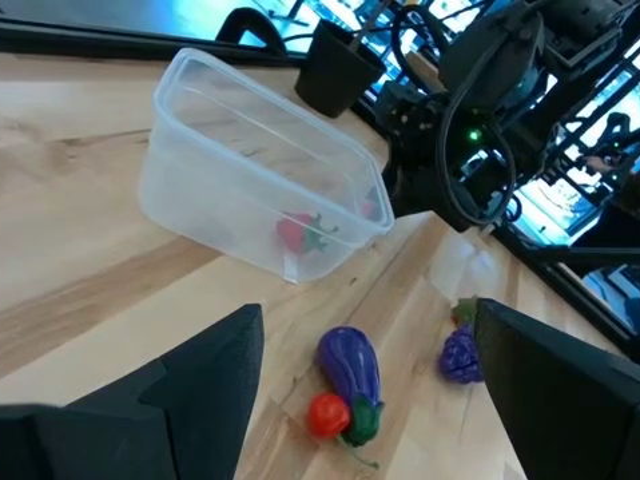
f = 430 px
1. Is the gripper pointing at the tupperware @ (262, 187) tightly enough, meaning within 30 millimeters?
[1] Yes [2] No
[2] No
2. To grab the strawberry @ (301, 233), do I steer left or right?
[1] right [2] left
[2] left
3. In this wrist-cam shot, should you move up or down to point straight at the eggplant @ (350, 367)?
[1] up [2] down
[2] down
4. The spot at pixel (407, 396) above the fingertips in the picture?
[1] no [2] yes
[1] no
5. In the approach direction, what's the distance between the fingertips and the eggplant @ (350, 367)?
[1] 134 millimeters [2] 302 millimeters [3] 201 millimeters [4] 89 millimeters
[1] 134 millimeters
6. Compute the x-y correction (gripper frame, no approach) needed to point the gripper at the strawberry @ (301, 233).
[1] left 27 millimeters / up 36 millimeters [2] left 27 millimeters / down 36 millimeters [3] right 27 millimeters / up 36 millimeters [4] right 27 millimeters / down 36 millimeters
[2] left 27 millimeters / down 36 millimeters
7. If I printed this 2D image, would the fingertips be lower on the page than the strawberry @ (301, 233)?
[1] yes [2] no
[1] yes
